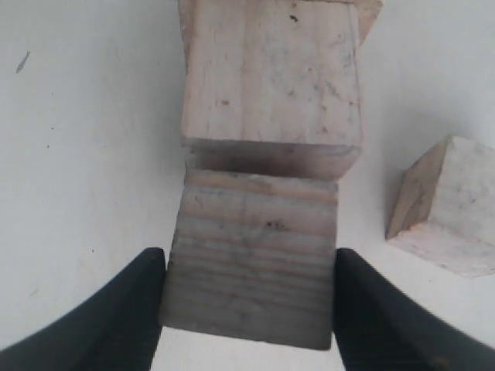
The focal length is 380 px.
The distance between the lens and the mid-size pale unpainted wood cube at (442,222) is 5.4 inches.
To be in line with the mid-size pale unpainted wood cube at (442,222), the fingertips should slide 2.8 inches right.
